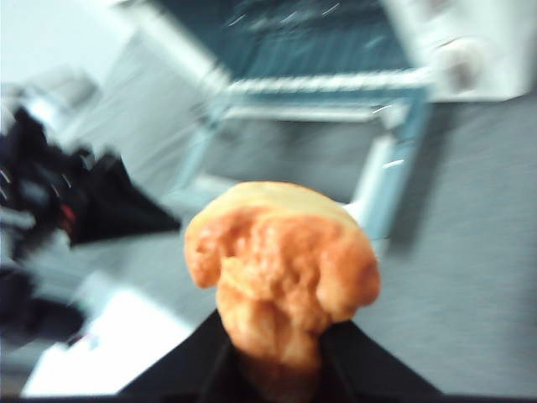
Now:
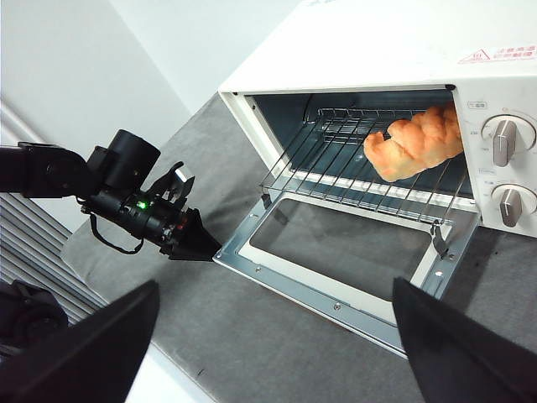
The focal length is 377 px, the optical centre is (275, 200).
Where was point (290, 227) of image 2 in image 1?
[240, 147]
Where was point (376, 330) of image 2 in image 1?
hidden
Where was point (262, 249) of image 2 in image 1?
[216, 177]
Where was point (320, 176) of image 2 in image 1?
[261, 83]
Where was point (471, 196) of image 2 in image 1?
[417, 67]
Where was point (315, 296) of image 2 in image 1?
hidden
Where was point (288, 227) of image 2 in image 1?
[238, 147]
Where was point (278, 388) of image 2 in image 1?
hidden
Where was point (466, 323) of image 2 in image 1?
on the gripper
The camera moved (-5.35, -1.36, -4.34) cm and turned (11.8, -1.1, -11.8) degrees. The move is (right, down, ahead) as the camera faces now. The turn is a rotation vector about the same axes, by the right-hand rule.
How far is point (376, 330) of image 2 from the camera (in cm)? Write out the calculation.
Same point in image 1: hidden, so can't triangulate
Estimated depth ≈ 37.6 cm
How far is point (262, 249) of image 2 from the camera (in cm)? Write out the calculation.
Same point in image 1: (216, 177)
Lens distortion: small
With the camera's turn undone = (216, 177) rotated by (-11.8, 1.1, 11.8) degrees = (221, 244)
Shift in x = 221 - 262 = -41 px
Pixels from centre = 221 - 275 = -54 px
Depth = (focal length · move right - pixels from centre · move ahead) / shift = (377 · (-5.35) - (-54) · (-4.34)) / (-41) = (-2016.95 - 234.36) / (-41) = -2251.31 / (-41) = 54.9 cm
